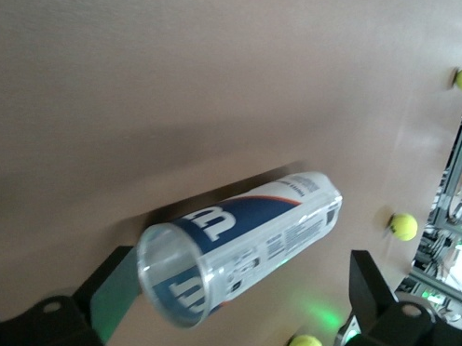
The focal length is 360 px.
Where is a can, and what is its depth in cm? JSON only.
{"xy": [200, 259], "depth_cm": 24.0}
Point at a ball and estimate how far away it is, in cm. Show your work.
Location: (403, 222)
Opposite edges: (389, 226), (417, 226)
Size in the image = 417 - 389 = 28 px
Actual size: about 6.9 cm
Distance = focal length * actual size / size in the image = 360 * 6.9 / 28 = 88.7 cm
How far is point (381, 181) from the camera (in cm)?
75.2
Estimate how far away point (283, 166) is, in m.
0.411
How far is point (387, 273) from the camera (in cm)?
112.5
